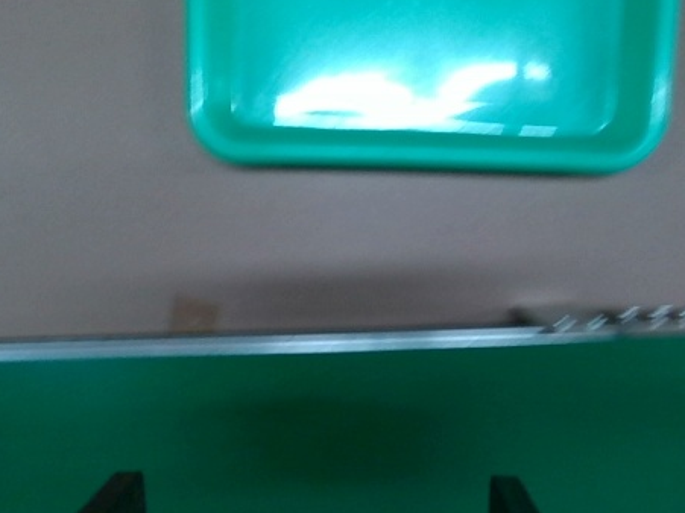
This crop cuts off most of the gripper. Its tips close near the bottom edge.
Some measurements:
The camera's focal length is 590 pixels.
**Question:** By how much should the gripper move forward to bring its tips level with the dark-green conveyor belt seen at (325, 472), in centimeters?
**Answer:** 11.9

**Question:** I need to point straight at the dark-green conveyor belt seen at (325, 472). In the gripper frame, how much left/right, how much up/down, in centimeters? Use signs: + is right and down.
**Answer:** (-0.5, 5.0)

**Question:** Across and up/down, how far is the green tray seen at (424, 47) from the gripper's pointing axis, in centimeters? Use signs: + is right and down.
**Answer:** (4.8, -16.7)

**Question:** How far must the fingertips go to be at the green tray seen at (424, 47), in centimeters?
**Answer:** 25.0

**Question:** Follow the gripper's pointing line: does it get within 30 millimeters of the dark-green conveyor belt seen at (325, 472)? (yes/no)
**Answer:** No.

